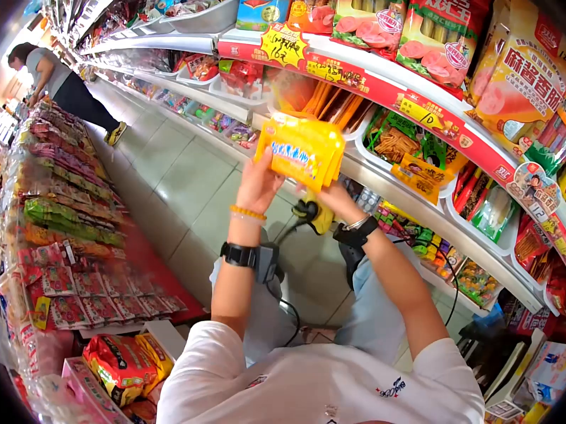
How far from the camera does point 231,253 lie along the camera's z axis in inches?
14.05

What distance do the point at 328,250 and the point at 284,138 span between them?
0.635 metres

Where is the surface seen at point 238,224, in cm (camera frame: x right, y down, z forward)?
(-7.3, 2.0, 35.5)

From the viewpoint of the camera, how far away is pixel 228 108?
62.8 cm

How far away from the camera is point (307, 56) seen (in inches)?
10.45

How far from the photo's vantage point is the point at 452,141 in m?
0.217

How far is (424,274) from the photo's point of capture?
672 millimetres

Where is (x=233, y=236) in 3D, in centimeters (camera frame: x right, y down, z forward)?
(-8.5, 4.2, 36.1)

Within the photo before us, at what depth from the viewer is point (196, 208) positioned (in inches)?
43.13

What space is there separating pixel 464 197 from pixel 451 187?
0.062 meters

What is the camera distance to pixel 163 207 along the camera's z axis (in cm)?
108.1

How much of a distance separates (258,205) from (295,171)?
8.4 centimetres

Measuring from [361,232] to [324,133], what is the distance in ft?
0.594

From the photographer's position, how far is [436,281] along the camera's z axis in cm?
64.5

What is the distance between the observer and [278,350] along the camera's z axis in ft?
1.317

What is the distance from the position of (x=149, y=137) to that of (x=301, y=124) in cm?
139.9

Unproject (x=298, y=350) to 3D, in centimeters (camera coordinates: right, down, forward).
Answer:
(3.0, 29.2, 38.7)

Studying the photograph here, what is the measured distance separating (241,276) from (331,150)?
250 millimetres
